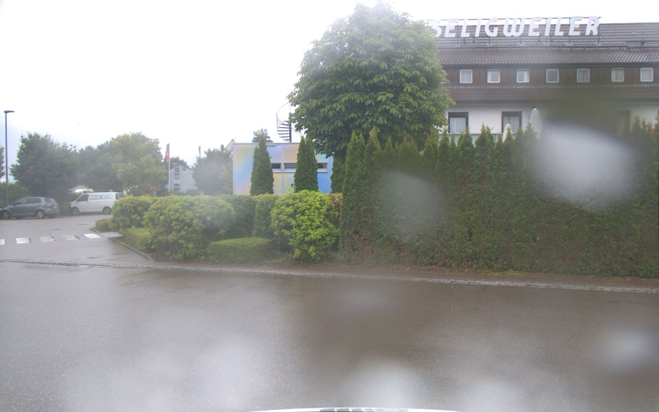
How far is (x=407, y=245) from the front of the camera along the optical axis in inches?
495

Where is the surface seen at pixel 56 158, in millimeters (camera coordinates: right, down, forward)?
(-24501, -3671, 48706)

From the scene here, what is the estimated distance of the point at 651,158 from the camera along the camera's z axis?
10.8m

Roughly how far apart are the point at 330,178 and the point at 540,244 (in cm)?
1791

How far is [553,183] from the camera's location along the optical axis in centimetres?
1139

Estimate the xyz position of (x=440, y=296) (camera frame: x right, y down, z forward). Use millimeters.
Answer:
(2336, 1981, 12290)

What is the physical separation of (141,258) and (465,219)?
9044mm

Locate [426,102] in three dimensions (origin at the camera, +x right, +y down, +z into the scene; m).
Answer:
(2.85, -2.96, 17.20)

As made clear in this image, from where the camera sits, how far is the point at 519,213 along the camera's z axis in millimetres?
11639

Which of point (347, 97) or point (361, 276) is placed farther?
point (347, 97)

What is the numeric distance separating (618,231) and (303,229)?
677cm

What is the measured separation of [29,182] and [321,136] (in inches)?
1571

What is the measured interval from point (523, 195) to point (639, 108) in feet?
85.2

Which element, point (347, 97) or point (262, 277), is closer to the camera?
point (262, 277)

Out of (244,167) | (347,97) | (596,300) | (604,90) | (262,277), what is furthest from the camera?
(604,90)

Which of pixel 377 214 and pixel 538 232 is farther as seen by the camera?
pixel 377 214

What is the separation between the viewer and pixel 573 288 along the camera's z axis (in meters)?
9.98

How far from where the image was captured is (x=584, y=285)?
10.2 meters

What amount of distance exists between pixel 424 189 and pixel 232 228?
7.18 metres

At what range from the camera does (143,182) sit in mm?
26318

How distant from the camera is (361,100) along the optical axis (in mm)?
16502

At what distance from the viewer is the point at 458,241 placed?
1215 centimetres

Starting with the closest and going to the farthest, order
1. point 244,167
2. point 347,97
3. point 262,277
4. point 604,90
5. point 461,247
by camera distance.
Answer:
point 461,247 < point 262,277 < point 347,97 < point 244,167 < point 604,90
